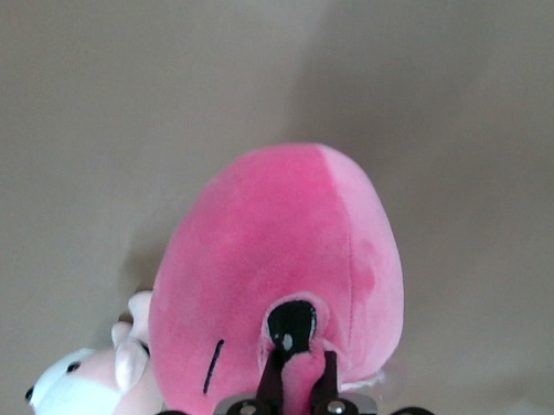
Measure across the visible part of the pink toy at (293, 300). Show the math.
Actual size ≈ 11.2 cm
Edge pixels: (172, 237), (392, 352)
Apparent size = sqrt((392 - 172)^2 + (352 - 237)^2) = 248 px
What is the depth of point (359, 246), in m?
0.17
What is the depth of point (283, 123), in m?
0.43
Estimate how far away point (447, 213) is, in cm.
48.7
